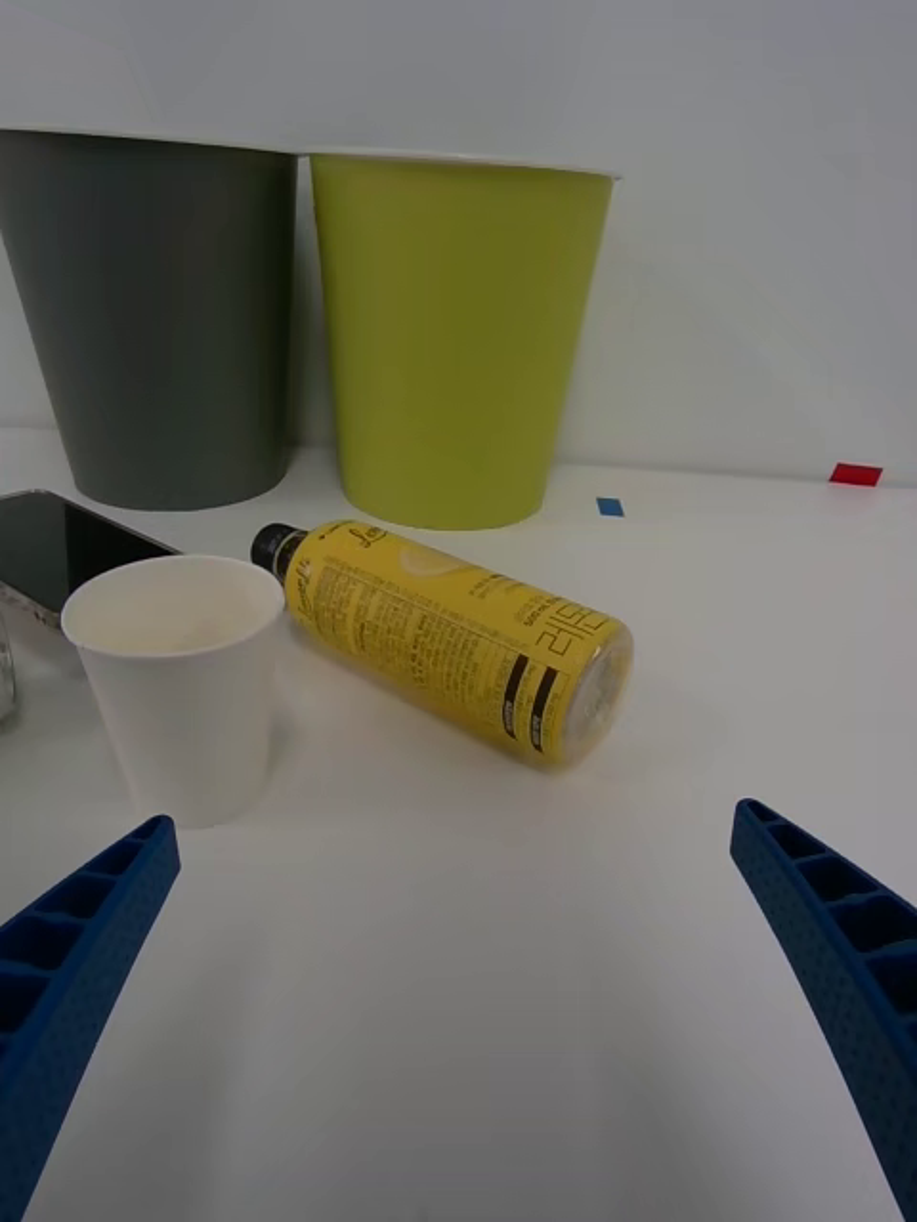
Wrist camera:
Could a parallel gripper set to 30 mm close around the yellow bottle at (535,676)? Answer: no
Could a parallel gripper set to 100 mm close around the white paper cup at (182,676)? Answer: yes
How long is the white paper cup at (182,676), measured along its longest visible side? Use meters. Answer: 0.099 m
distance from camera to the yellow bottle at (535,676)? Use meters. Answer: 0.289 m
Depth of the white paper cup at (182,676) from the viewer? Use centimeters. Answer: 23.4 cm
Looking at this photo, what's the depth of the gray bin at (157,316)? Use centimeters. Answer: 45.5 cm
